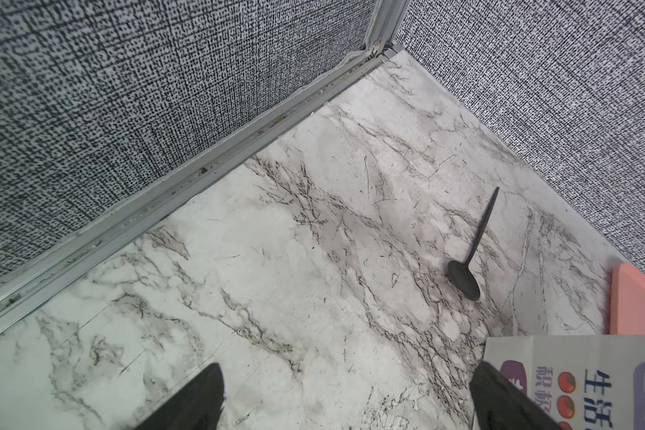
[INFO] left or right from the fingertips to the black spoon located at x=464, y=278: right
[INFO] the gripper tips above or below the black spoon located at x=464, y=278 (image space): below
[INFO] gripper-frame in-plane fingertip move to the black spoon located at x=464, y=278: right: 6 inches, then down: 4 inches
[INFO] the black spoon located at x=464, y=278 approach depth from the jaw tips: 7 inches
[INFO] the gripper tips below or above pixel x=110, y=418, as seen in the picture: above
